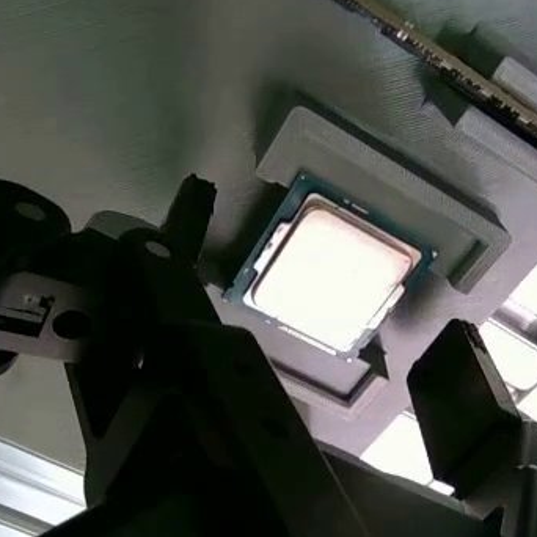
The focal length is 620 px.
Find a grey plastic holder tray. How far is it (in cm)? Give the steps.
Pixel: (316, 145)
Endpoints: (273, 132), (497, 259)
Size in pixels = sqrt((497 - 273)**2 + (259 - 132)**2) = 257 px
Real size ~ 5.9 cm
Distance = focal length * real size / size in pixels = 620 * 5.9 / 257 = 14.2 cm
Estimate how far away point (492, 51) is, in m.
0.128
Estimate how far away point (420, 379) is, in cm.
15.1
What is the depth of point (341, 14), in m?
0.126
